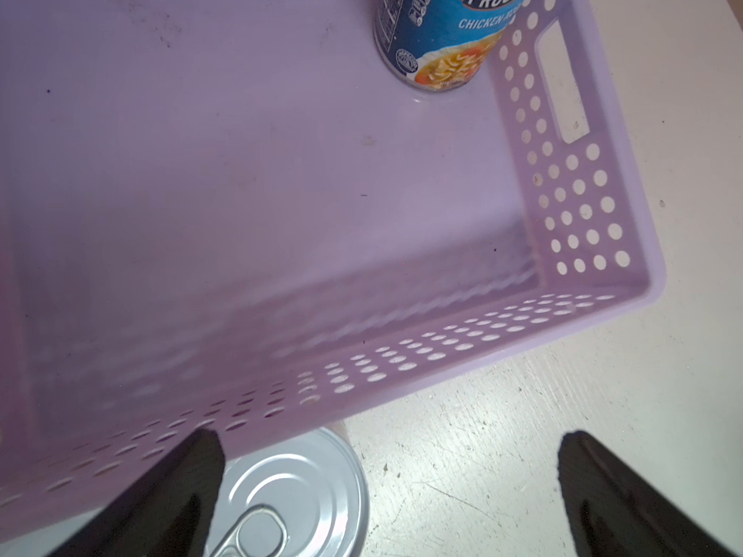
End effector frame, image vertical: up or down toward the pull-tab lid located at column 290, row 500?

Down.

how far in front of the tool tip is the blue-labelled can located at column 447, row 19, along the approach
Measure in centimeters.

About 16.1 cm.

Relative to my gripper, is the blue-labelled can located at column 447, row 19 on the left or the right?

Right.

Report the distance the pull-tab lid located at column 290, row 500 lies ahead of the fingertips along the gripper's heading. Measure in centimeters.

About 2.6 cm.

In the gripper's frame of reference, is the blue-labelled can located at column 447, row 19 up or down from the jaws' axis, and how much? Measure in centimeters.

10.5 cm up.

